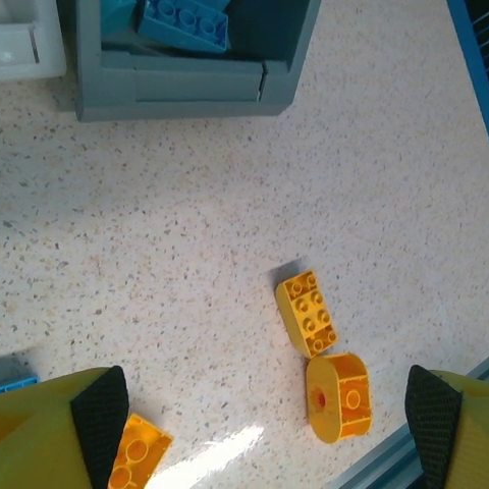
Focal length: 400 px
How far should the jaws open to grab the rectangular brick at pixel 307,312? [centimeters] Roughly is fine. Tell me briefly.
4 centimeters wide.
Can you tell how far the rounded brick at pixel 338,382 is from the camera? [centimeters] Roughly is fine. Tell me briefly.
About 29 centimeters.
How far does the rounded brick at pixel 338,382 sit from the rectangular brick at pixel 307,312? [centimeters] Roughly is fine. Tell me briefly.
6 centimeters or so.
